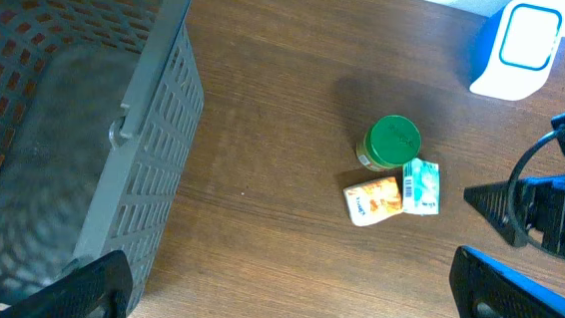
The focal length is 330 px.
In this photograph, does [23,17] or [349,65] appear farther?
[349,65]

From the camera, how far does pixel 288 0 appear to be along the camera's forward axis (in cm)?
53.6

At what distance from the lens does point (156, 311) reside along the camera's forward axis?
46.1cm

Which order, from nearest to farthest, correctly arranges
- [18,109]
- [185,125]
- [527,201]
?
[527,201] → [185,125] → [18,109]

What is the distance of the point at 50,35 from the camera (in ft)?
1.526

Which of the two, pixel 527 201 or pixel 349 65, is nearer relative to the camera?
pixel 527 201

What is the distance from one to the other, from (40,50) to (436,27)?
2.017 ft

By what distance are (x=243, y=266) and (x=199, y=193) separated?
12.4 cm

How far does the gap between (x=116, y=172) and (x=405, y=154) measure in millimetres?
333

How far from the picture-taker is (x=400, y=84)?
51.7 cm

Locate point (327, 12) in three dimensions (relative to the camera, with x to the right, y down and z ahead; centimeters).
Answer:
(7.6, -24.6, 53.3)

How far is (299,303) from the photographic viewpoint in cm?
46.5

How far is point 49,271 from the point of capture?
0.454 meters

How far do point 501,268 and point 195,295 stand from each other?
459 millimetres

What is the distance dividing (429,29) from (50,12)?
561 millimetres

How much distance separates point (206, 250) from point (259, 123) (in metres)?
0.204

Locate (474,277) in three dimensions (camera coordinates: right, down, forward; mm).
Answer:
(49, 30, 80)

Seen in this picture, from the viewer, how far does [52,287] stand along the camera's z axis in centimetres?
7.5

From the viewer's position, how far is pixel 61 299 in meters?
0.073

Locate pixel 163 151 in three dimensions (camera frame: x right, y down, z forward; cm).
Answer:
(-12.3, -0.8, 33.8)

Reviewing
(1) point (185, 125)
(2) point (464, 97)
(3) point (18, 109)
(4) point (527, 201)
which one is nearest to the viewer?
(4) point (527, 201)

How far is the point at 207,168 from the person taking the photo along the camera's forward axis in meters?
0.491
